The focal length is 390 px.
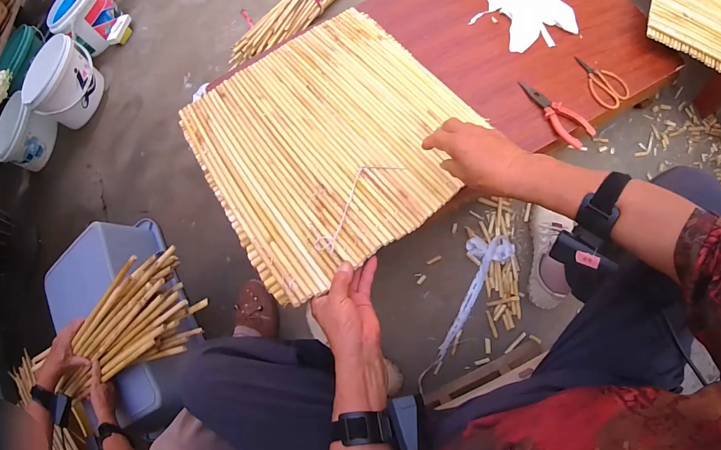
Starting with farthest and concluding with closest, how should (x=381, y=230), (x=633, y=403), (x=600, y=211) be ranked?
(x=381, y=230) → (x=600, y=211) → (x=633, y=403)

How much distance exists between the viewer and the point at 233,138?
0.579 m

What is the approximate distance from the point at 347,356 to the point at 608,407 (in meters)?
0.263

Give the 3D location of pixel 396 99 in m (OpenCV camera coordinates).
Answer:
(0.055, -0.200, 0.595)

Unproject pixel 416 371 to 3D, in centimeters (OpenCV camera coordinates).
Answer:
(10.0, 29.0, 72.3)

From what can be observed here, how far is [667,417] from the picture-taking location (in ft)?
0.521

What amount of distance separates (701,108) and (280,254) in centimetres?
102.8

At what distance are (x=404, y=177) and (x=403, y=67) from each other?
0.220 metres

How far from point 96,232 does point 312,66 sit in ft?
2.176

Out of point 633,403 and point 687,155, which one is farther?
point 687,155

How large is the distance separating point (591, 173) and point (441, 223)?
462 mm

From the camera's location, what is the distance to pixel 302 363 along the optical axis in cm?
45.5

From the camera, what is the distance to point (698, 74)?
26.46 inches

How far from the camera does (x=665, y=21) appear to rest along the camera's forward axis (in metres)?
0.477

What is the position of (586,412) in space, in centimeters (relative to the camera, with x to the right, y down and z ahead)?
(16.0, 14.9, 23.1)

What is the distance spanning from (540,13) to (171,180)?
0.990 m

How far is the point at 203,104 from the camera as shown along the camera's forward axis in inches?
24.51

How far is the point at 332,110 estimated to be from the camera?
23.26 inches

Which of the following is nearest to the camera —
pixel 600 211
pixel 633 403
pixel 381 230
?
pixel 633 403

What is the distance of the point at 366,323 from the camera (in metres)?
0.429

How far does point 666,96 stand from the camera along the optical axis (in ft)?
2.289
